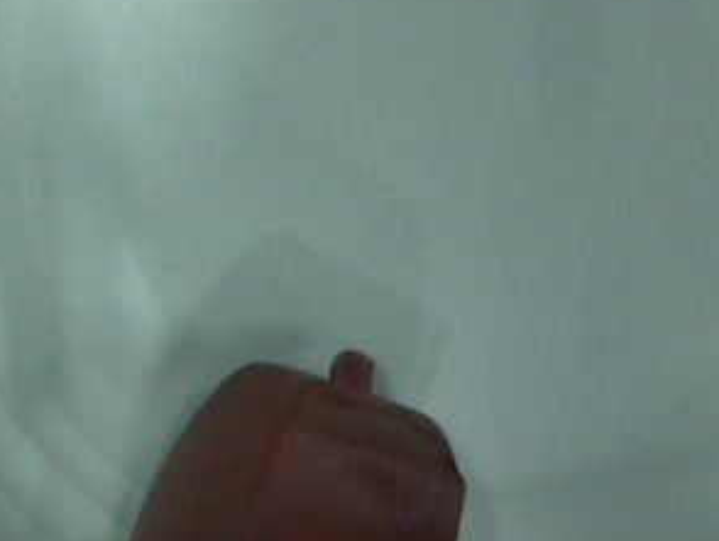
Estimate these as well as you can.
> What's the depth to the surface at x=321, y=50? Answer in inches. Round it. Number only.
6
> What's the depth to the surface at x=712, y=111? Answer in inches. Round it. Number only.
6
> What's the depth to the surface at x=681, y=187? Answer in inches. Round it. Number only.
7
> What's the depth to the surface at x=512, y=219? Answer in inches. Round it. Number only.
7
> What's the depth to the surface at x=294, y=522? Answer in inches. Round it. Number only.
6
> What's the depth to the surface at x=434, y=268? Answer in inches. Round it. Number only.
7
